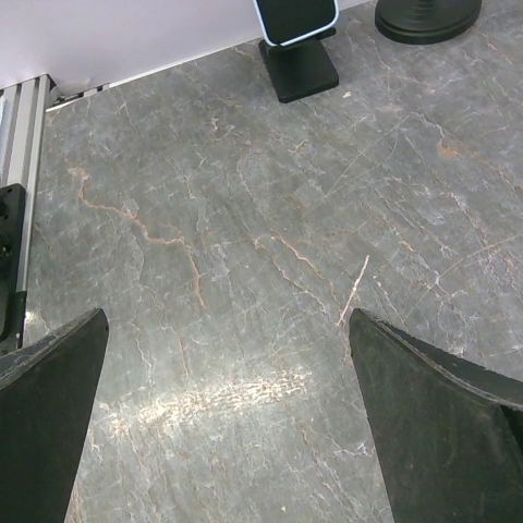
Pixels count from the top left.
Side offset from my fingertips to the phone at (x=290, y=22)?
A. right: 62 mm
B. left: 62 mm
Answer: A. right: 62 mm
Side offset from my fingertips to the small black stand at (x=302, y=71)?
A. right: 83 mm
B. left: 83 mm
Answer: A. right: 83 mm
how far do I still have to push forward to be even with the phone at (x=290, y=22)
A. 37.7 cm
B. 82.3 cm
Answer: A. 37.7 cm
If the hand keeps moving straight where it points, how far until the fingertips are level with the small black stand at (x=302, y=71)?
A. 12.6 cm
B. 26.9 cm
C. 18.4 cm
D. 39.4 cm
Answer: D. 39.4 cm
